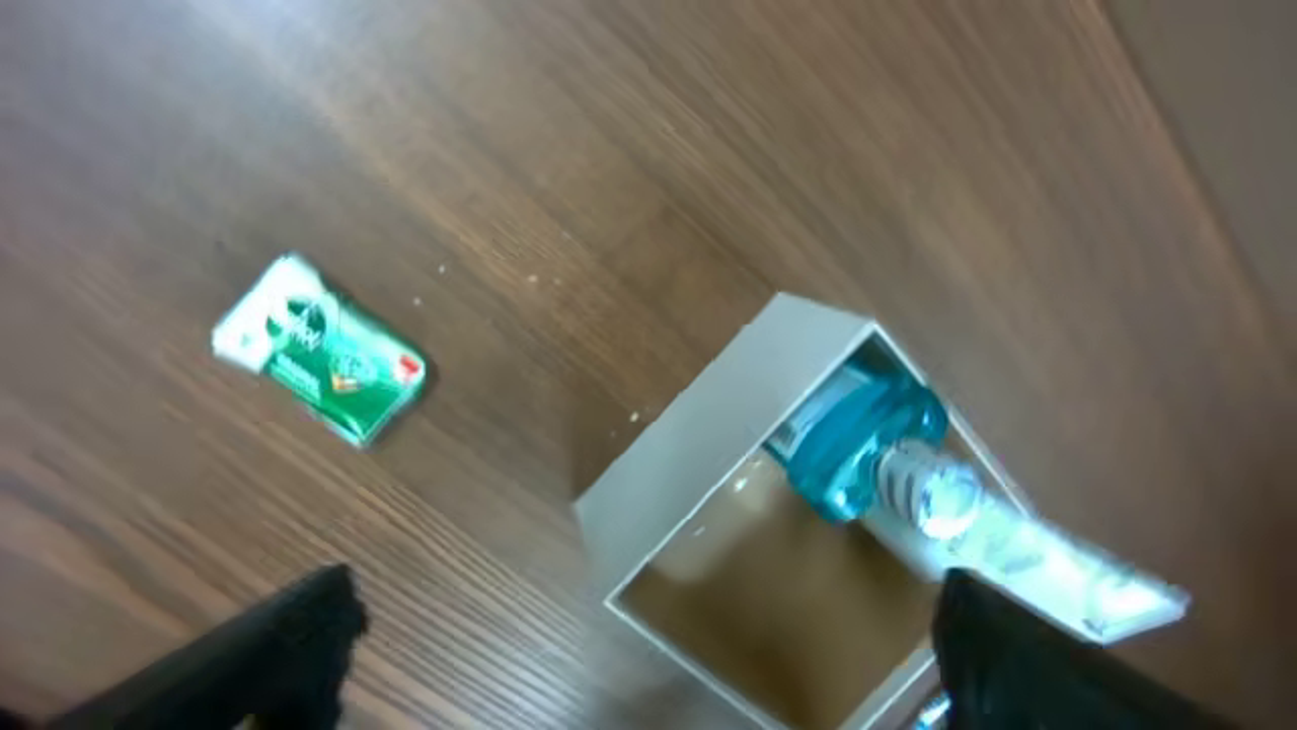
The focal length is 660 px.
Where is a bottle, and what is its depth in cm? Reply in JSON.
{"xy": [866, 412], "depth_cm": 30.3}
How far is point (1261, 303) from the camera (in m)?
0.497
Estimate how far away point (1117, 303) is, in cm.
46.6
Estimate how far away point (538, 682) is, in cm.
43.2
